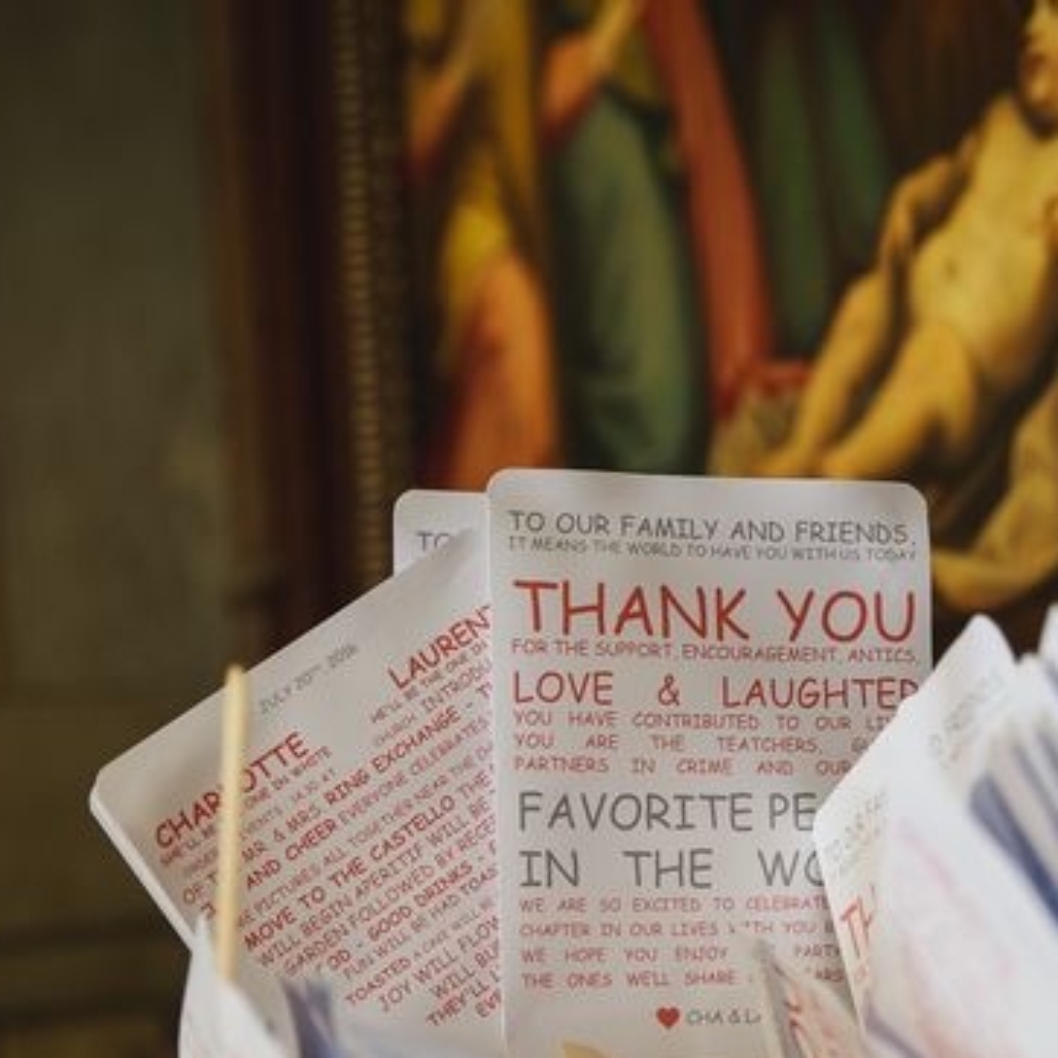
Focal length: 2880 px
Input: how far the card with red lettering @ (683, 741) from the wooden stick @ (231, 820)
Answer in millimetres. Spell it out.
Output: One hundred seventy-five millimetres.
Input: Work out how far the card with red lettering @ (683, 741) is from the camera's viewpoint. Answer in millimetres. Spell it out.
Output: Eight hundred twenty-four millimetres.
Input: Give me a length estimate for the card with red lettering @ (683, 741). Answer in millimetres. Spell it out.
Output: One hundred sixty-six millimetres.
